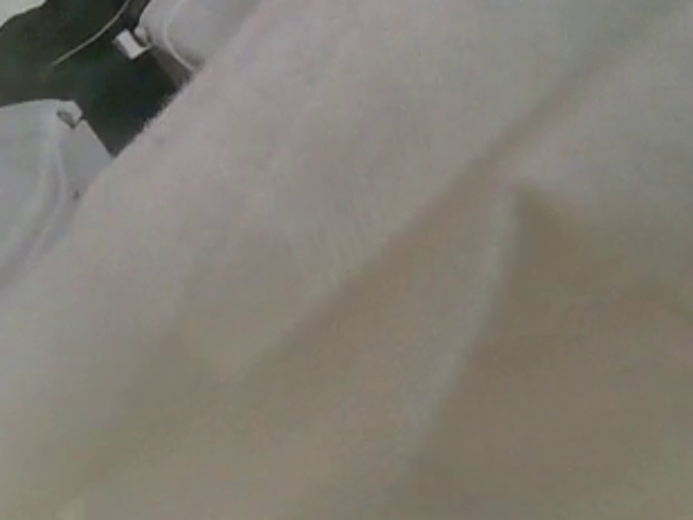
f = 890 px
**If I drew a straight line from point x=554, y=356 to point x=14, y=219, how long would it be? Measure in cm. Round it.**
16 centimetres.

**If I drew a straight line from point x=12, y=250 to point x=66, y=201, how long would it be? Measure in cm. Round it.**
2 centimetres.

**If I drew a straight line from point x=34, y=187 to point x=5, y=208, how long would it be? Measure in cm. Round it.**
1 centimetre.

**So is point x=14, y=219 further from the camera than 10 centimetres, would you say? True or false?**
True.

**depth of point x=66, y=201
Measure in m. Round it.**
0.27 metres.

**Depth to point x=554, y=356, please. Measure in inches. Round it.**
9 inches.

